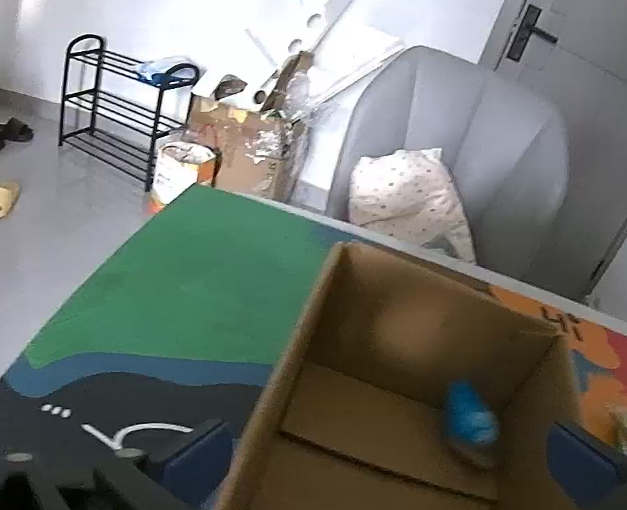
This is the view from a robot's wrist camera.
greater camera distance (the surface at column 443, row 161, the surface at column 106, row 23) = the surface at column 106, row 23
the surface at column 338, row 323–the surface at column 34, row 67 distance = 2621 millimetres
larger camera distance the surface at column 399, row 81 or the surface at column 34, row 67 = the surface at column 34, row 67
